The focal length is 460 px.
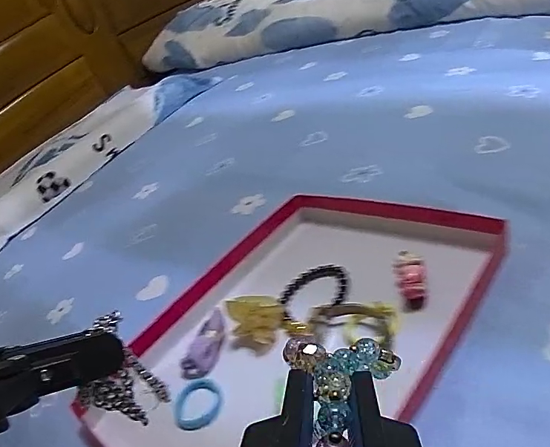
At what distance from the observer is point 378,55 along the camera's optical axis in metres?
0.838

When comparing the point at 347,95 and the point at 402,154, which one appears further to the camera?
the point at 347,95

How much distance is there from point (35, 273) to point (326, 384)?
61.3 centimetres

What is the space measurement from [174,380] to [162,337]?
0.042 meters

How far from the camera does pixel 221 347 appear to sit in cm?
33.9

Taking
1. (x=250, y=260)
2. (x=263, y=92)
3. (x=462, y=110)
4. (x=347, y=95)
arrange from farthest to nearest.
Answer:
1. (x=263, y=92)
2. (x=347, y=95)
3. (x=462, y=110)
4. (x=250, y=260)

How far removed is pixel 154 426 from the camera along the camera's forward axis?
0.954 ft

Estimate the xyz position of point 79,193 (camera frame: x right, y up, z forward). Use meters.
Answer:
(-0.394, 0.066, 0.863)

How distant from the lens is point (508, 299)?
0.903ft

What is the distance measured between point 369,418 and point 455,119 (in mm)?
495

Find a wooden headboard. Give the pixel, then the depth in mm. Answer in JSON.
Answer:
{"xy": [18, 68], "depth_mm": 1148}

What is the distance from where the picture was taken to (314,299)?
13.77 inches

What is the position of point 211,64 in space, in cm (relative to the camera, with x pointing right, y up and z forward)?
(-19.3, 47.2, 129.8)

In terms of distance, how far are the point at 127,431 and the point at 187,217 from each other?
1.033 feet

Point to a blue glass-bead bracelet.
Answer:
(335, 373)

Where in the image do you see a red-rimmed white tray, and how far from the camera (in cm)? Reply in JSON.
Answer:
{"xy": [486, 269], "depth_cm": 27.5}

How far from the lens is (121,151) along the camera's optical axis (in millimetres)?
975

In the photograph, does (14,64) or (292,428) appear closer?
(292,428)

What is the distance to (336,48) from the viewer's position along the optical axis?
991 millimetres

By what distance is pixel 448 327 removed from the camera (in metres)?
0.253
